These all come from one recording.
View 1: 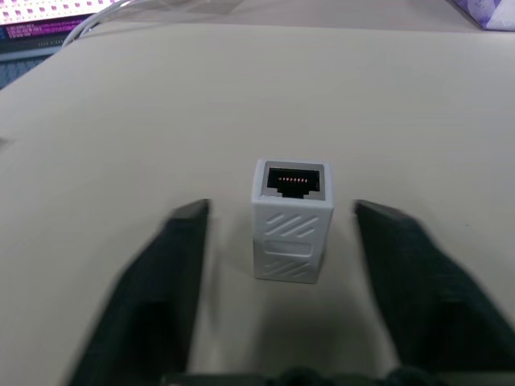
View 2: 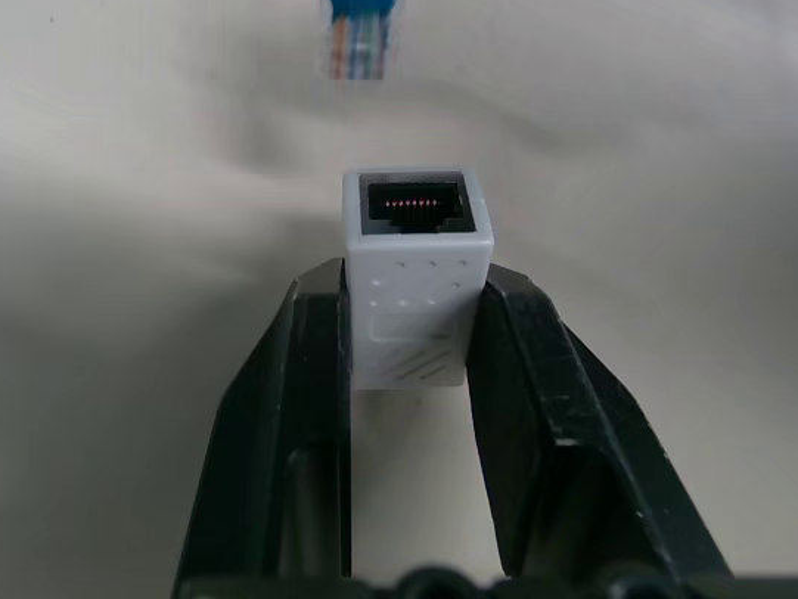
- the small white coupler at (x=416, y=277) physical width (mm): 20
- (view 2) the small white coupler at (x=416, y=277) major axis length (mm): 36
